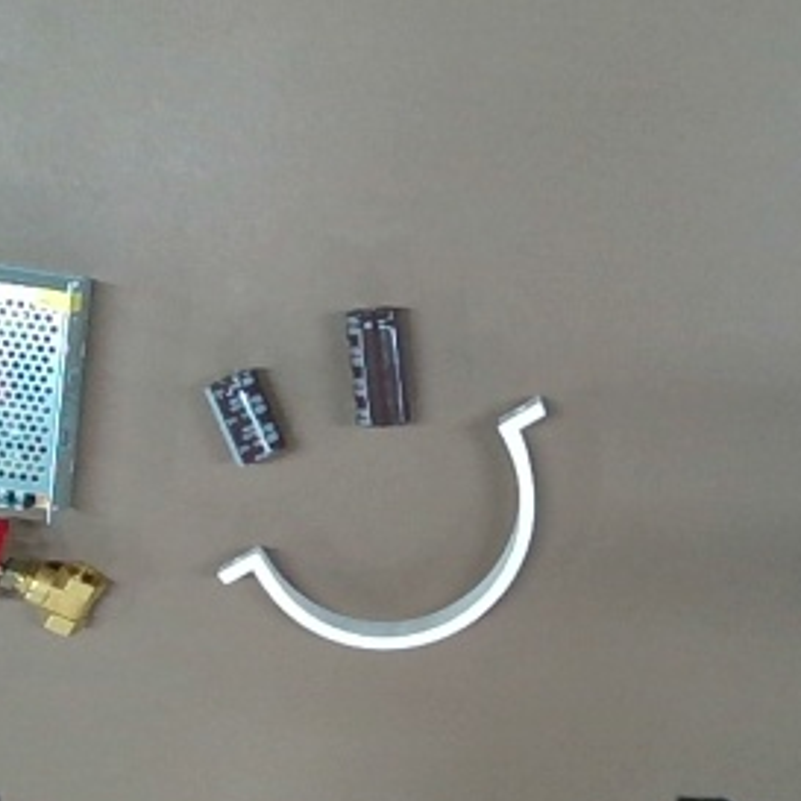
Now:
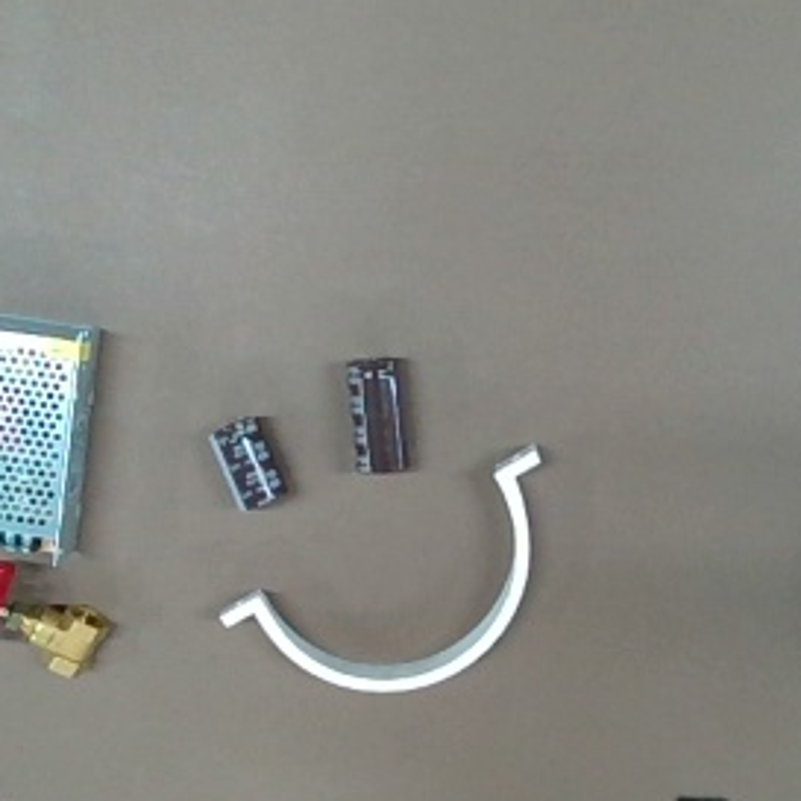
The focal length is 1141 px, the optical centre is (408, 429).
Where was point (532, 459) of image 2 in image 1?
[537, 411]
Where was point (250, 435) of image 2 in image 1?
[247, 388]
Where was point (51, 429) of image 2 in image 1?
[42, 383]
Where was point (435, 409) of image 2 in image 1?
[437, 360]
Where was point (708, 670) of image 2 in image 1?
[717, 626]
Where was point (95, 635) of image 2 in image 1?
[91, 592]
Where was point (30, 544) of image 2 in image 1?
[23, 500]
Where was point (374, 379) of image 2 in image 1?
[374, 330]
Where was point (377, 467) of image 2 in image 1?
[377, 421]
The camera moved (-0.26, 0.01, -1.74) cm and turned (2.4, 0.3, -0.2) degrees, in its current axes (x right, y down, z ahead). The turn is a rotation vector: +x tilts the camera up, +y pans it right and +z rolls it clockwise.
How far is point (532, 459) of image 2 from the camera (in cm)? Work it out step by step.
Same point in image 1: (537, 411)
Lens distortion: small
With the camera's turn undone = (537, 411) rotated by (-2.4, -0.3, 0.2) degrees = (531, 459)
Disparity in x = 531 - 532 = -1 px, too small to triangulate
Depth by eye ~ 61.8 cm
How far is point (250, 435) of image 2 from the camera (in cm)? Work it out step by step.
Same point in image 1: (247, 388)
Lens distortion: small
With the camera's turn undone = (247, 388) rotated by (-2.4, -0.3, 0.2) degrees = (241, 435)
Disparity in x = 241 - 250 = -9 px, too small to triangulate
Depth by eye ~ 62.0 cm
